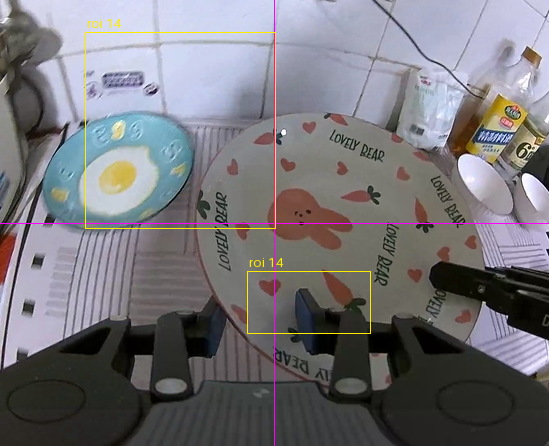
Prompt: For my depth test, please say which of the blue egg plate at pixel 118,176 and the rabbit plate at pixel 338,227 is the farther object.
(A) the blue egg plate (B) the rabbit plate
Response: A

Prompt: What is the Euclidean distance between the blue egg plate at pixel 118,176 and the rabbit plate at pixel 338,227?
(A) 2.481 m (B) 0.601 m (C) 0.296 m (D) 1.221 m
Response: C

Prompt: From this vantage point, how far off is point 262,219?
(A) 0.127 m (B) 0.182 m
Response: B

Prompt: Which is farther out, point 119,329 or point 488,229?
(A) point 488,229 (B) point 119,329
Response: A

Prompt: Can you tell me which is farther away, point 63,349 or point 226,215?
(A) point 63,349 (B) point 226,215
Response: B

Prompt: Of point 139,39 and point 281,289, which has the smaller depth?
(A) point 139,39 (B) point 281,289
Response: B

